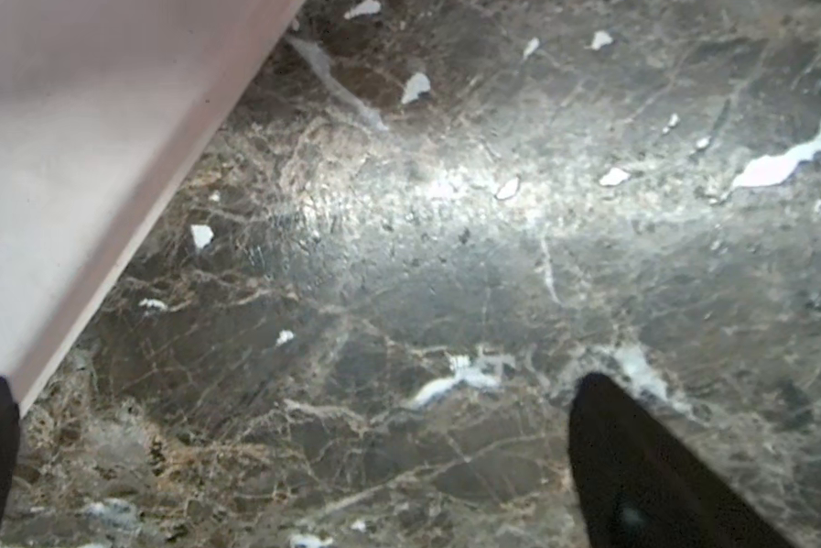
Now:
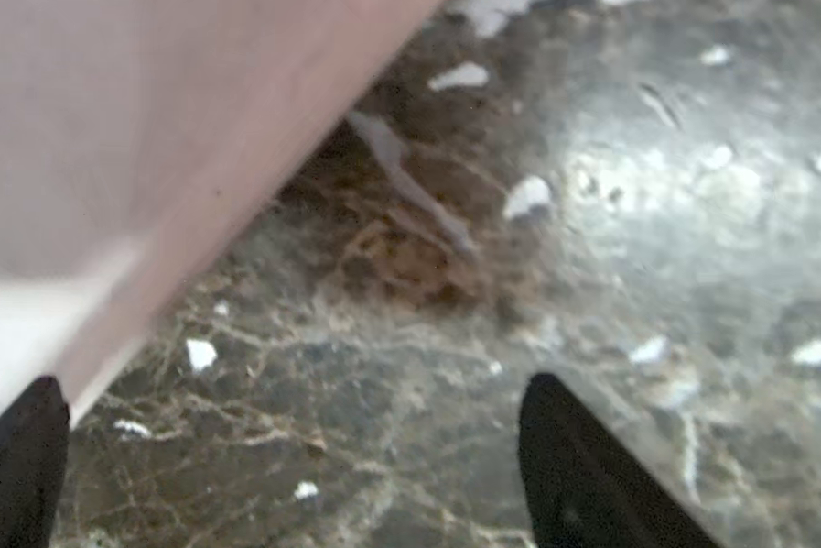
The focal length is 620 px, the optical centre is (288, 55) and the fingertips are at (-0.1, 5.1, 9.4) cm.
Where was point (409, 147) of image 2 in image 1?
[335, 61]
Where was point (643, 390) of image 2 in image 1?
[509, 220]
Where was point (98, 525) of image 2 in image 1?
[128, 394]
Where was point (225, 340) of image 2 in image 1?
[219, 221]
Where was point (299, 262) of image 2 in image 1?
[268, 153]
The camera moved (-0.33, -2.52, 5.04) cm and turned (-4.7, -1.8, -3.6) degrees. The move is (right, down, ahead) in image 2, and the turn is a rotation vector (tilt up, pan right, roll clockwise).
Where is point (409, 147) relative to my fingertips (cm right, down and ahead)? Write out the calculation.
Match in image 1: (335, 61)
Lens distortion: small
Without the rotation = (335, 61) rotated by (4.7, 1.8, 3.6) degrees = (356, 14)
Disparity in y = 14 - 147 = -133 px
Pixels from centre = 14 - 55 = -41 px
Depth = (focal length * move down - pixels from centre * move ahead) / disparity = (620 * (-2.52) - (-41) * 5.04) / (-133) = (-1562.4 - (-206.64)) / (-133) = -1355.76 / (-133) = 10.2 cm
Right of the camera = (x - centre x) * depth / focal length = (409 - 288) * 10.2 / 620 = 2.0 cm
Down from the camera = (y - centre y) * depth / focal length = (147 - 55) * 10.2 / 620 = 1.5 cm
From the fingertips = (right, down, depth) - fingertips = (2.0, 1.5, 10.2) - (-0.1, 5.1, 9.4) = (2.1, -3.6, 0.8) cm
Between the fingers? no
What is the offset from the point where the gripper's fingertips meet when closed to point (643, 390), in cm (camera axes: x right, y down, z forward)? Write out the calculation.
Match in image 1: (509, 220)
Lens distortion: small
Without the rotation = (509, 220) rotated by (4.7, 1.8, 3.6) degrees = (518, 182)
Disparity in y = 182 - 390 = -208 px
Pixels from centre = 182 - 55 = 127 px
Depth = (focal length * move down - pixels from centre * move ahead) / disparity = (620 * (-2.52) - 127 * 5.04) / (-208) = (-1562.4 - 640.08) / (-208) = -2202.48 / (-208) = 10.6 cm
Right of the camera: about 6.1 cm
Down from the camera: about 5.4 cm
From the fingertips = (right, down, depth) - fingertips = (6.1, 5.4, 10.6) - (-0.1, 5.1, 9.4) = (6.2, 0.3, 1.2) cm
Between the fingers? no
